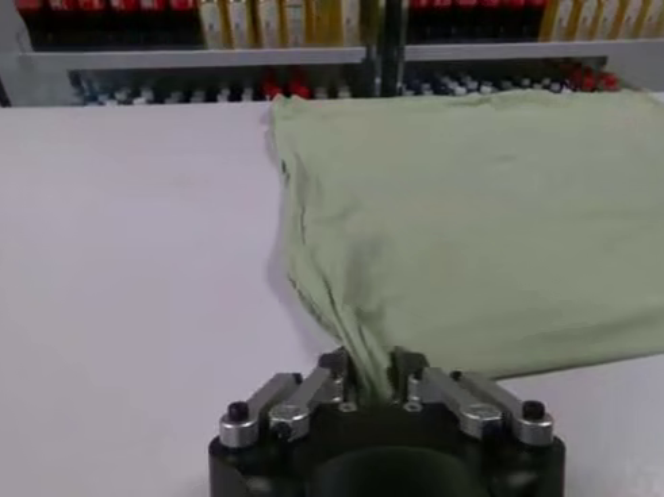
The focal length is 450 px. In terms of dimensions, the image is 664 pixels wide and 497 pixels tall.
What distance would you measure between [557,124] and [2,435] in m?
0.594

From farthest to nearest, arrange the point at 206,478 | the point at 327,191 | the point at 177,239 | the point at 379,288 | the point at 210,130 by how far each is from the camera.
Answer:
1. the point at 210,130
2. the point at 327,191
3. the point at 177,239
4. the point at 379,288
5. the point at 206,478

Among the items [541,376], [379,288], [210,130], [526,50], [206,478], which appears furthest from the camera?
[526,50]

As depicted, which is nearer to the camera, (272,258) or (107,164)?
(272,258)

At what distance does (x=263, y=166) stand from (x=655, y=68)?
1608mm

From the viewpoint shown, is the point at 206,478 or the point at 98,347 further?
the point at 98,347

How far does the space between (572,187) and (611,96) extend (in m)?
0.323

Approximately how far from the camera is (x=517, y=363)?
9.40 inches

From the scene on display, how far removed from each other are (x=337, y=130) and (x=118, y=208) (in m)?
0.252

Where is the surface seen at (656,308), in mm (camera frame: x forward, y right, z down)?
(272, 204, 38)

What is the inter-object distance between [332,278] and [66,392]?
156 millimetres

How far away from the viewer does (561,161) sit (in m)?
0.455

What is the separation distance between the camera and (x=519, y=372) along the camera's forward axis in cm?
23.7

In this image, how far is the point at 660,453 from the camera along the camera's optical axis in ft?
0.650

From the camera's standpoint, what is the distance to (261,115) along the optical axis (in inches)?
22.13

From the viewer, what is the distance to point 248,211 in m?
0.373

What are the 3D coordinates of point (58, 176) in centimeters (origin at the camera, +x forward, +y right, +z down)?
(42.1, -25.5, -6.7)

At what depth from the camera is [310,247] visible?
317mm

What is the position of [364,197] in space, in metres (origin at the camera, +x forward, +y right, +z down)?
(0.389, 0.028, -0.044)

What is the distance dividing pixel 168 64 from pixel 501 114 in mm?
949

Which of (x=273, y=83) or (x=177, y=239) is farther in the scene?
(x=273, y=83)

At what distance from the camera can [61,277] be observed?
301mm

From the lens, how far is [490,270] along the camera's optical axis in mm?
303
